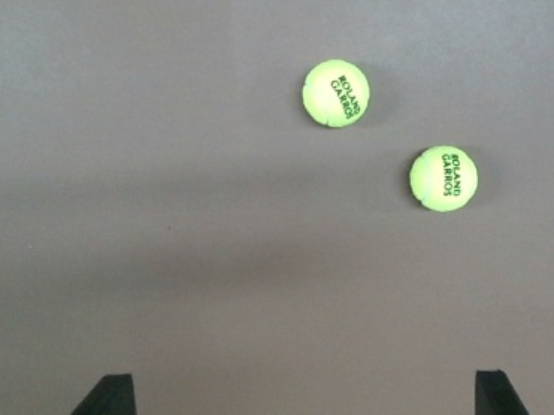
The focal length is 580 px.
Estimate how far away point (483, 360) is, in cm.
67.6
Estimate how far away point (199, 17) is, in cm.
62.0
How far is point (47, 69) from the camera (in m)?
0.63
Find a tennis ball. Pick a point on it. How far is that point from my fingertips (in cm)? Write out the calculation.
Where the fingertips would meet: at (305, 382), depth ~ 16.4 cm
Tennis ball: at (335, 94), depth ~ 57.2 cm
Forward = object depth - fingertip depth = 57.2 - 16.4 = 40.8 cm
Right of the fingertips ~ 0.2 cm
Down from the fingertips ~ -13.7 cm
Straight-line distance = sqrt(forward**2 + right**2 + down**2) = sqrt(40.8**2 + 0.2**2 + (-13.7)**2) = 43.0 cm
